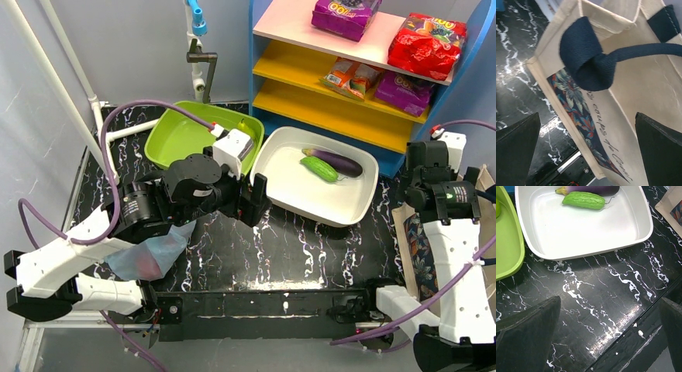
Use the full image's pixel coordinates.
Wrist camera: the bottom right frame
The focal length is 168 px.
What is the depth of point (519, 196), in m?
0.435
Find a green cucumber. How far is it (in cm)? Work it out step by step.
Position in the image: (584, 200)
Edge pixels: (565, 196), (605, 203)
Size in the image = √((605 − 565)² + (203 − 196)²) = 41 px
Actual size ≈ 12.4 cm
Depth = focal length × actual size ÷ size in the image = 168 × 12.4 ÷ 41 = 50.8 cm
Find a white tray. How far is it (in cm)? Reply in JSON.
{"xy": [644, 221], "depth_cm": 52.1}
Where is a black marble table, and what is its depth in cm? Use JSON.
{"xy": [605, 283], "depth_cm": 50.7}
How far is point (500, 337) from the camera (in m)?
0.070
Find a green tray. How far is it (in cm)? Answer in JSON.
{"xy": [516, 252], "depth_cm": 46.4}
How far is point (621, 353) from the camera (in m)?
0.473
